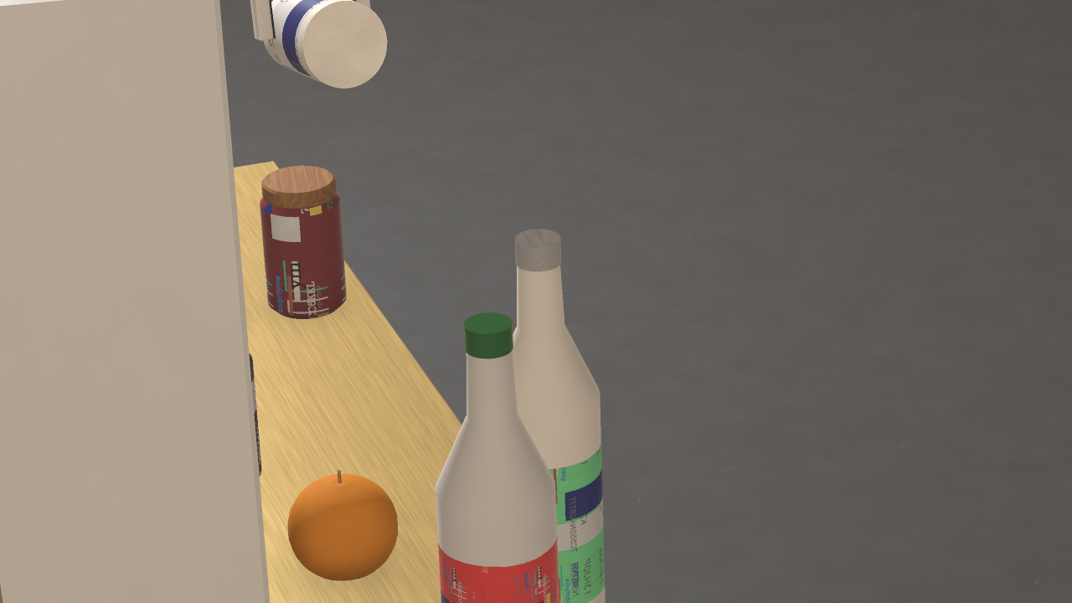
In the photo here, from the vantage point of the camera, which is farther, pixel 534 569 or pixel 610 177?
pixel 610 177

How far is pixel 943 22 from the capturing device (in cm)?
481.6

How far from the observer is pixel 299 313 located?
249.7 centimetres

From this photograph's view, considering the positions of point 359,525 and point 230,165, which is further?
point 359,525

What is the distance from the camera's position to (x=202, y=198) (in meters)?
1.83

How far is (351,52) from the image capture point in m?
2.09

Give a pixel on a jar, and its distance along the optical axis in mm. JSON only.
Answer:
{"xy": [302, 242], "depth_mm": 2468}

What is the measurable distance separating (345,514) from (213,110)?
15.21 inches

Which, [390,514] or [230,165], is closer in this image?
[230,165]

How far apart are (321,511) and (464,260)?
1.97m

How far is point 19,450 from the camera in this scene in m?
1.88

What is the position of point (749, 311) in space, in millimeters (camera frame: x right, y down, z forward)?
(282, 14, 3860)

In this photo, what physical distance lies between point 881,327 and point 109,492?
2.04m

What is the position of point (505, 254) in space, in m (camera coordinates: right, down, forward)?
(-0.042, -0.065, 4.050)

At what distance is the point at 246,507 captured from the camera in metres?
1.92

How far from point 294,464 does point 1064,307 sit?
180.2cm

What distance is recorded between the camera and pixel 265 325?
2.50m

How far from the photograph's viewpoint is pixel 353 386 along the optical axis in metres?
2.39
